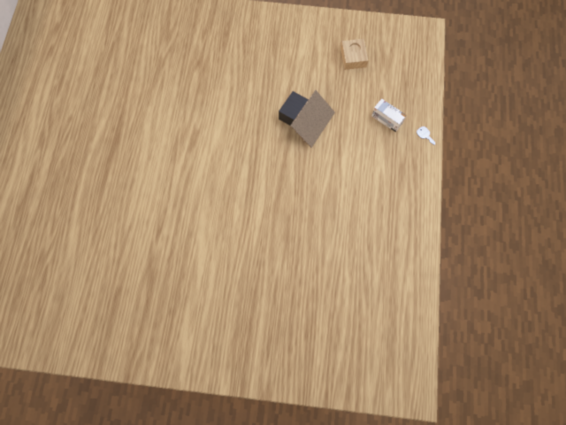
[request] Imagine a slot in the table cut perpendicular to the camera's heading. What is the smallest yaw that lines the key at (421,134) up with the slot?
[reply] 52 degrees.
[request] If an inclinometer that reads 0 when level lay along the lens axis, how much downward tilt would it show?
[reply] 72 degrees.
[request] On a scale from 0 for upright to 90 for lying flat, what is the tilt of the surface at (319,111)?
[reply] 49 degrees.
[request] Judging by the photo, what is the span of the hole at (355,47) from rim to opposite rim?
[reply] 2.7 centimetres.
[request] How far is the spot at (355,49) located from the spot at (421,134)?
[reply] 25.9 centimetres.
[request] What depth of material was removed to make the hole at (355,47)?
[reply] 0.7 centimetres.
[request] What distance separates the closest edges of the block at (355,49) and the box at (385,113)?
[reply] 11.1 centimetres.
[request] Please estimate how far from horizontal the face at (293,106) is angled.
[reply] 0 degrees.
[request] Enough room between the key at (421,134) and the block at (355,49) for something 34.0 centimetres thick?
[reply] No.
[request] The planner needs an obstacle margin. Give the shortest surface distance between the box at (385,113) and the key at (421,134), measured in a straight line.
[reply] 3.7 centimetres.
